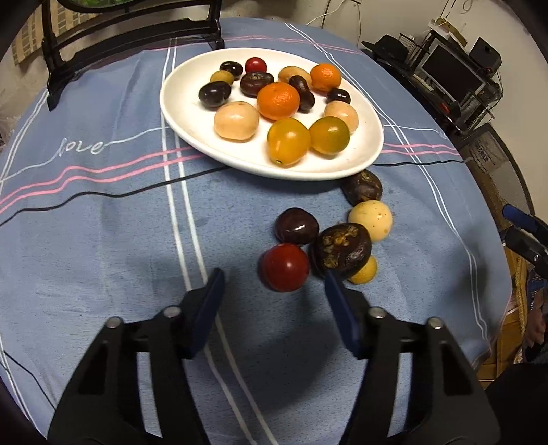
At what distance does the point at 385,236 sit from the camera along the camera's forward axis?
15.9 centimetres

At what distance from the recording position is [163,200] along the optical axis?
0.510 ft

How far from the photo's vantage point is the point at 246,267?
148 millimetres

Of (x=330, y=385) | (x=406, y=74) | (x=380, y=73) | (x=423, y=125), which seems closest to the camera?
(x=330, y=385)

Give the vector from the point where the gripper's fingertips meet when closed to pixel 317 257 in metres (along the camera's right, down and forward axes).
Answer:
(0.031, -0.006, 0.015)

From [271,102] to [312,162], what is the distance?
73 mm

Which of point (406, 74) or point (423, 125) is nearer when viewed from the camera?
point (423, 125)

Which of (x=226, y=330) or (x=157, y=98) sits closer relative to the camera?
(x=226, y=330)

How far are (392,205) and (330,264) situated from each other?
0.387ft

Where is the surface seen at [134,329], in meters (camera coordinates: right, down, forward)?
(-0.058, 0.047, 0.064)

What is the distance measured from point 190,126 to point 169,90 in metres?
0.054

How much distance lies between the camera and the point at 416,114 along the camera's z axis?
0.318 m

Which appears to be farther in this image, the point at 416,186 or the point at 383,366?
the point at 416,186

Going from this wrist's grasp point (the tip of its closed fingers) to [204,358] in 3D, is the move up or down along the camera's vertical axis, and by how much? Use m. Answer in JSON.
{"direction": "down", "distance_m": 0.059}

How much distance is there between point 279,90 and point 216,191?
119mm

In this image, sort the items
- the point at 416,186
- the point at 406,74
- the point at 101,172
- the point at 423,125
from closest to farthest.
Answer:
the point at 101,172 → the point at 416,186 → the point at 423,125 → the point at 406,74

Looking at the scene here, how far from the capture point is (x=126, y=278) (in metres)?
0.120

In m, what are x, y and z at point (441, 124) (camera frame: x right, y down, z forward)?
(0.823, -0.454, 0.709)

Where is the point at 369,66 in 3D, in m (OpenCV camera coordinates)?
(0.228, -0.356, 0.366)

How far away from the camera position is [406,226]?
0.192 meters

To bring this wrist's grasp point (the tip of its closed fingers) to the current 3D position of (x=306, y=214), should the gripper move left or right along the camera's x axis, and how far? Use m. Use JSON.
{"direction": "right", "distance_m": 0.024}

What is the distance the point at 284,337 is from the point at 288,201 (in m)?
0.110

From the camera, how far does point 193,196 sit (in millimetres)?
164

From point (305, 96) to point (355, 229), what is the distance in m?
0.158

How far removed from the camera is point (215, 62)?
8.76 inches

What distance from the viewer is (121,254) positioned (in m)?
0.126

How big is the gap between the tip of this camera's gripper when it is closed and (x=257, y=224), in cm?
4.7
